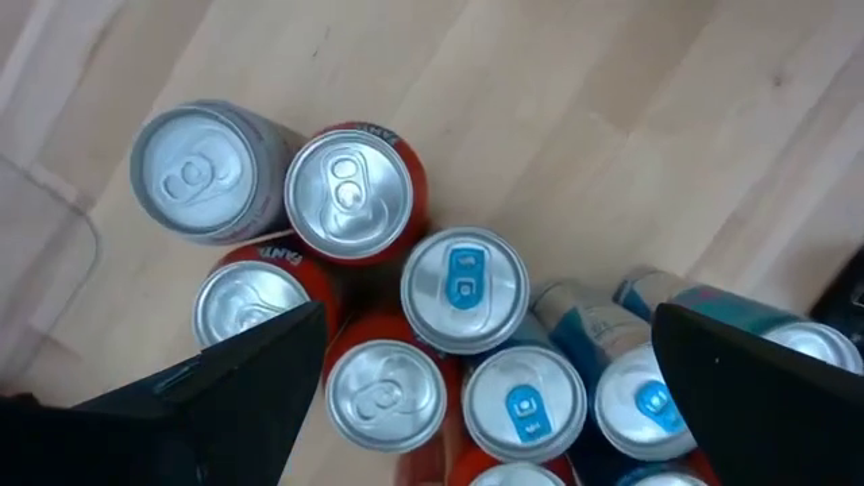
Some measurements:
To place the silver can at x=466, y=289 at the silver-topped can at x=640, y=420, would a person move it down or up in the picture? -> Down
Going by the photo, to move the silver-topped can at x=640, y=420 to where the silver can at x=466, y=289 is, would you go right or left? -> Left
Is the silver can at x=466, y=289 narrow enough for the robot's fingers, which open to 3.3 cm? (Y/N) -> N
